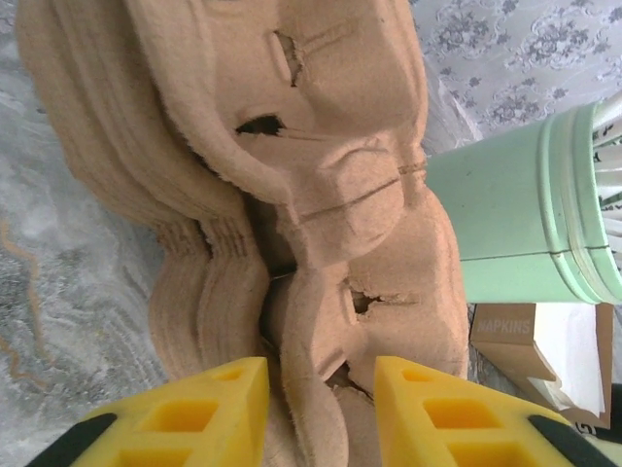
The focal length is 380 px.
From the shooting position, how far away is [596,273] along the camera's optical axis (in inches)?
6.75

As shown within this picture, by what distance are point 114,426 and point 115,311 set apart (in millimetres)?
135

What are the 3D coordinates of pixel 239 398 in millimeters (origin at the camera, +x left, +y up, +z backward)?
(14, -30, -69)

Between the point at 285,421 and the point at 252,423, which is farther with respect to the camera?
the point at 285,421

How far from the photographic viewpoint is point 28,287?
16.0 centimetres

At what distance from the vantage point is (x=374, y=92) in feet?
0.481

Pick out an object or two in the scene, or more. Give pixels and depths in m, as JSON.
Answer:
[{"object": "napkin box", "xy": [515, 341], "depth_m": 0.334}]

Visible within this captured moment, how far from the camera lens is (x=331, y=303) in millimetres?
166

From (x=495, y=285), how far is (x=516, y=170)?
6.5 cm

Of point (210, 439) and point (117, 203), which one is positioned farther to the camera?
point (117, 203)

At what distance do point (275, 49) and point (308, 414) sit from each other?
0.128 m

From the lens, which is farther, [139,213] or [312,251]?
[139,213]

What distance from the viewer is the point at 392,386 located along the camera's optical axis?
73 mm

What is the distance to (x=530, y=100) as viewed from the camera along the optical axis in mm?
419

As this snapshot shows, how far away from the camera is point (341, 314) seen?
0.552ft

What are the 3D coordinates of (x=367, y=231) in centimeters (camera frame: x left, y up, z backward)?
(-1.6, 0.1, -11.4)

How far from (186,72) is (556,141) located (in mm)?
176

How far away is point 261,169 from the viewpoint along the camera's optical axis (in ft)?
0.292
